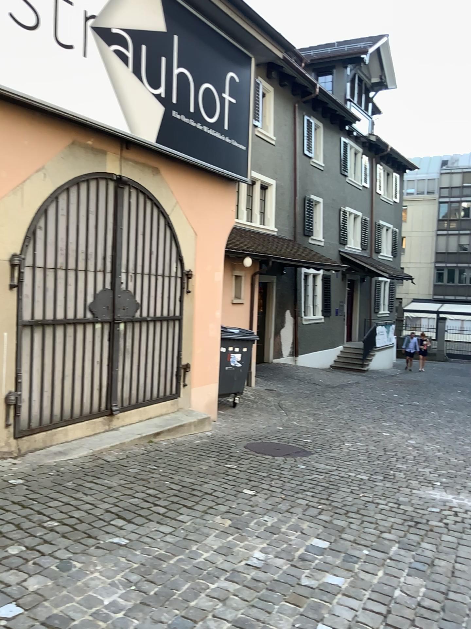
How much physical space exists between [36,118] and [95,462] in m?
3.01

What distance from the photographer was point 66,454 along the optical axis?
4.59 metres

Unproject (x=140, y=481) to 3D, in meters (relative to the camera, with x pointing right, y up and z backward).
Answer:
(-0.74, -1.35, -4.06)

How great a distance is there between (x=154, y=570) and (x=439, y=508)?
2.39 m

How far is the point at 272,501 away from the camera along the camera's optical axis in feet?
12.9

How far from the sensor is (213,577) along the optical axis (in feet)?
8.82

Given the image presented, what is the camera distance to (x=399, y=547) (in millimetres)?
3277

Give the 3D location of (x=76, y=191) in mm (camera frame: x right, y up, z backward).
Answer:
(-1511, 1104, -4977)

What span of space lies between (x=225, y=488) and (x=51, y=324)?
7.17 feet

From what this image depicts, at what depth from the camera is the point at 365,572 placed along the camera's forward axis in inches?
114

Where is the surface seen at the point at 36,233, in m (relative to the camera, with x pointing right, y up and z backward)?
(-1.76, 0.66, -4.64)

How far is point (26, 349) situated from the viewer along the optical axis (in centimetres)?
464

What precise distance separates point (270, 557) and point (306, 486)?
4.70ft

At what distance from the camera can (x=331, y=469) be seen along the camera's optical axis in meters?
4.89

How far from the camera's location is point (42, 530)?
9.92 feet

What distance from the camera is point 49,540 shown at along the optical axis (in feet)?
9.57
